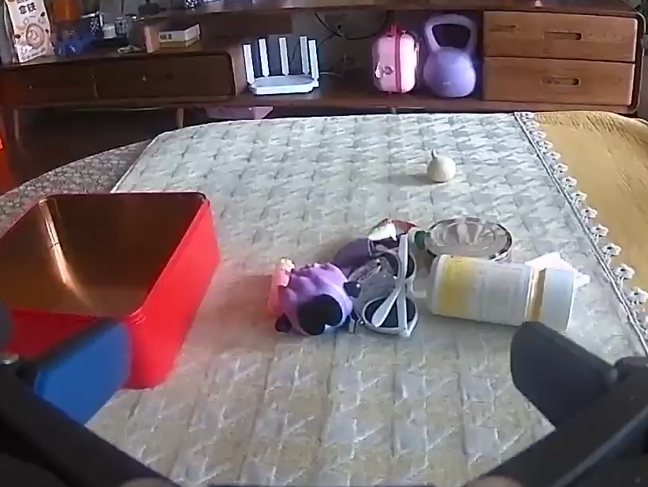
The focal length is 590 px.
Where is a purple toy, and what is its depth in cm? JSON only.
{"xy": [311, 298], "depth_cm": 40.8}
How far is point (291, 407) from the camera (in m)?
0.36
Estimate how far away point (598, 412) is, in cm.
7.1
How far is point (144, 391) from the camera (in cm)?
38.1
